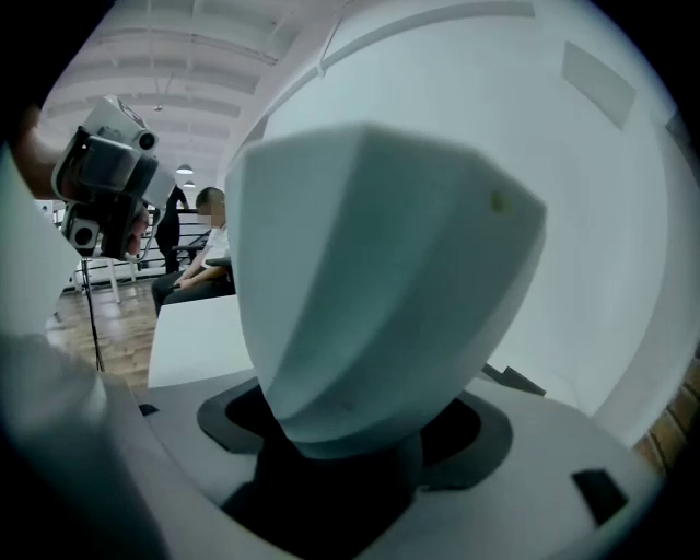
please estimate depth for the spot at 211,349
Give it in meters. roughly 0.221 meters
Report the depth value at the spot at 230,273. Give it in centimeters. roughly 73.0 centimeters
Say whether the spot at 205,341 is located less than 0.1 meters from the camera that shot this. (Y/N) N
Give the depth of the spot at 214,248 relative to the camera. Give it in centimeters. roughly 91.5 centimeters
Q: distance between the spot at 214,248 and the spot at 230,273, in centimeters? roughly 39.4 centimeters
